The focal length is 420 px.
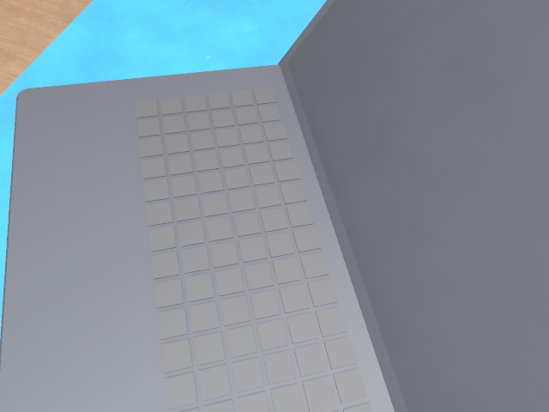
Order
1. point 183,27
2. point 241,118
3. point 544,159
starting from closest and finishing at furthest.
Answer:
point 544,159 < point 241,118 < point 183,27

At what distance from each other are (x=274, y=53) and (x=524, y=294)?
0.295m

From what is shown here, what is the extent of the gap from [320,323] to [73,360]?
0.145m

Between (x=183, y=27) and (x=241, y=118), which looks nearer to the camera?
(x=241, y=118)

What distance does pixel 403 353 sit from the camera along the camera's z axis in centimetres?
24.1

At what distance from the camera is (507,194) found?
205mm

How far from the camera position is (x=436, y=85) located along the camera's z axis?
242 mm

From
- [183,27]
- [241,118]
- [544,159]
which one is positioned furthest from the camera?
[183,27]

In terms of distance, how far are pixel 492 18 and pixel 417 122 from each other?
0.064 metres

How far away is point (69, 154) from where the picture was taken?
12.09 inches

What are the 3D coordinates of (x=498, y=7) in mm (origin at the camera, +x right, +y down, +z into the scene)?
(115, -102, 218)

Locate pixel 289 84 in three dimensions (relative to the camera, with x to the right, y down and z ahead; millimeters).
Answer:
(13, -102, 357)

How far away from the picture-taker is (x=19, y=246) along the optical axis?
0.270 metres

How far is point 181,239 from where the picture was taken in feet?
0.924

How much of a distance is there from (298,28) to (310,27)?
0.081 metres

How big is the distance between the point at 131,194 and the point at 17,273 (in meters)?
0.084

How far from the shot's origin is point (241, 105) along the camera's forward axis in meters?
0.344

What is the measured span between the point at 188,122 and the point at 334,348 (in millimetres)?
198

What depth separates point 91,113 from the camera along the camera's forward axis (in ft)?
1.072

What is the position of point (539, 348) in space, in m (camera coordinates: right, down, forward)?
(0.117, 0.063, 0.187)

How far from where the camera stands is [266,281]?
0.894 feet

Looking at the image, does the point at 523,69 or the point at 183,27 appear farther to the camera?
the point at 183,27
